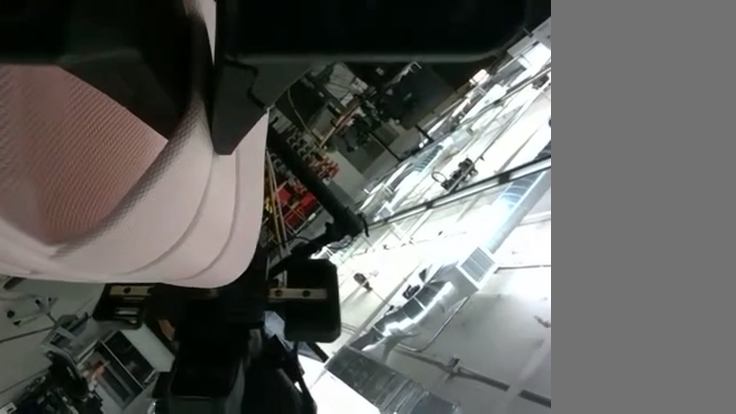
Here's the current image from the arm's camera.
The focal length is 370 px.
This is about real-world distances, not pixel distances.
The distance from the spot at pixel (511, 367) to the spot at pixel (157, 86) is 348.5 centimetres.
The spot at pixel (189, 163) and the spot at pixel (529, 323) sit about 363.6 centimetres from each other.
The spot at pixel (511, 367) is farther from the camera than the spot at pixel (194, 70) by 276.8 centimetres.
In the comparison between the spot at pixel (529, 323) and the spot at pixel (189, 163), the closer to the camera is the spot at pixel (189, 163).
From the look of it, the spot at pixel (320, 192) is 101.5 centimetres from the camera.
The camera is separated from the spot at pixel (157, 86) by 6.4 centimetres.
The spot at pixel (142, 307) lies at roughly 27.2 centimetres from the camera.
